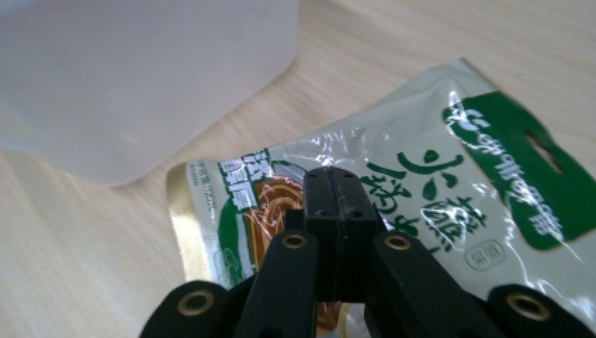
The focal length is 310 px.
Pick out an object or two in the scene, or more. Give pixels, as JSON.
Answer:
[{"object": "clear plastic bin", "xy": [141, 78]}]

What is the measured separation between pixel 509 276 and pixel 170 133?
155mm

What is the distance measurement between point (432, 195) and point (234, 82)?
4.14 inches

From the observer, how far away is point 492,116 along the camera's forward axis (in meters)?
0.148

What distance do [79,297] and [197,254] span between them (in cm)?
5.4

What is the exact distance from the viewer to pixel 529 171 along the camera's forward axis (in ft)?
0.448

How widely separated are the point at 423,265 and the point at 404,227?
66 mm

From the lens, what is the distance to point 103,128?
0.364 ft

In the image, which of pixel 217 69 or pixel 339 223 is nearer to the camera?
pixel 339 223

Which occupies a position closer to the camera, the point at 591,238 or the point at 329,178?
the point at 329,178

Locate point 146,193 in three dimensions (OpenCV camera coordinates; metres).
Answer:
(-0.071, 0.011, 0.144)

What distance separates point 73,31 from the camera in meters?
0.082

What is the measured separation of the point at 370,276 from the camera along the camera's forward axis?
2.94 inches

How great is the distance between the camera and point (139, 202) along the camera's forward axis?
0.468 feet

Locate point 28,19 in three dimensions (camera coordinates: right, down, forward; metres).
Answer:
(-0.065, -0.037, 0.074)

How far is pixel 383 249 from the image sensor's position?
6.9cm

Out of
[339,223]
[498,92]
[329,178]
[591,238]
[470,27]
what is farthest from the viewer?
[470,27]

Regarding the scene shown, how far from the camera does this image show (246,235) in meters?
0.120
